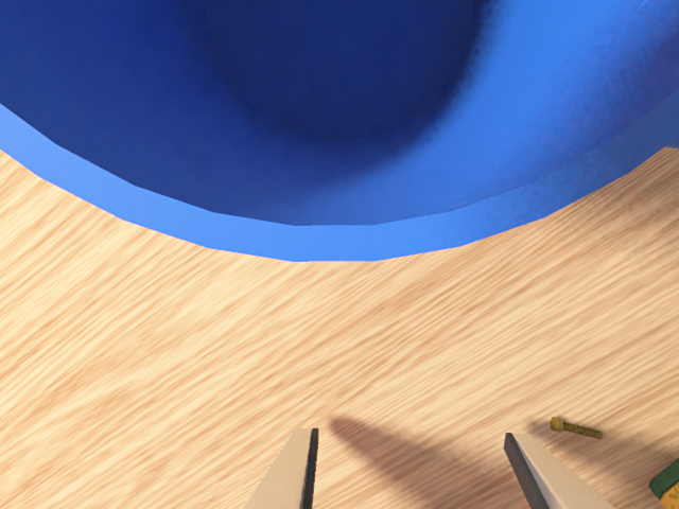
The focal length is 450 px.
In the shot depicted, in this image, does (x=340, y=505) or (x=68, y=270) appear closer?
(x=68, y=270)

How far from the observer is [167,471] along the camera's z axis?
0.17m

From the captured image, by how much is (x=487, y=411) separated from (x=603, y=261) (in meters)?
0.07

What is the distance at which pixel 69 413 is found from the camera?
0.542ft

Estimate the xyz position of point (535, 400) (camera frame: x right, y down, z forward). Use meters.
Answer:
(0.070, 0.052, 0.163)

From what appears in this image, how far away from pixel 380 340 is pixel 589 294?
0.232 ft

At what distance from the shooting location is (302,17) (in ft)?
0.40

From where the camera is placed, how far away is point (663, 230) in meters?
0.14

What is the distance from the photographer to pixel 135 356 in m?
0.16

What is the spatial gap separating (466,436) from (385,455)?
31 millimetres

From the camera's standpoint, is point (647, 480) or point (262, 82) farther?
point (647, 480)

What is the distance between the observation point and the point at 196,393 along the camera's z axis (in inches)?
6.40

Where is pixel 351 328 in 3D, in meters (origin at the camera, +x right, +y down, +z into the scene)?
(0.004, 0.025, 0.154)

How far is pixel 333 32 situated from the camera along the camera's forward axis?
122mm

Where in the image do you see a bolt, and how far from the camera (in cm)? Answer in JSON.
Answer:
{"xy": [562, 425], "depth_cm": 16.0}

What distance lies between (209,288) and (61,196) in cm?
5.3

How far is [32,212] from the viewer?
142mm
